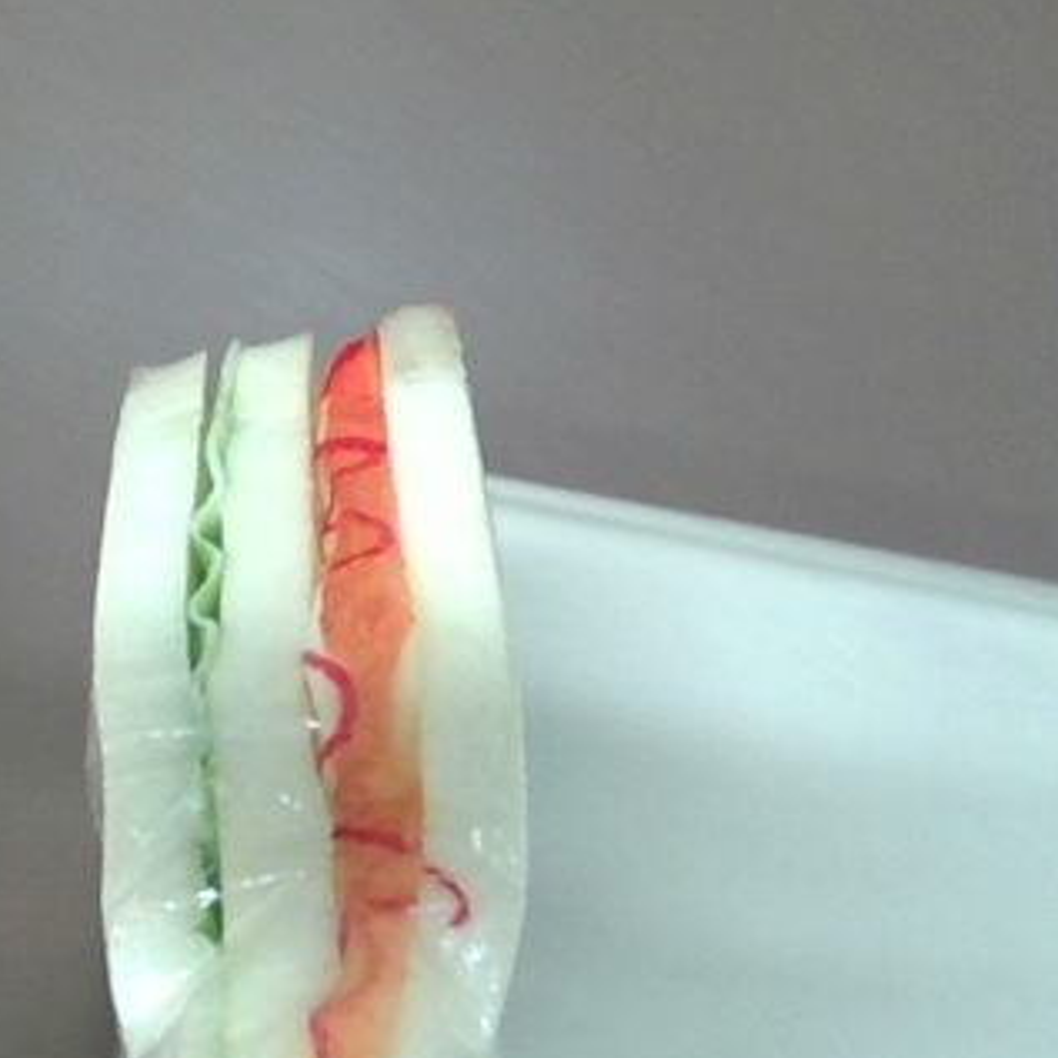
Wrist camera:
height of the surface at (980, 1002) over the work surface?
It's 0.0 in up.

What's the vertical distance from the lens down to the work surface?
It's 13.9 in up.

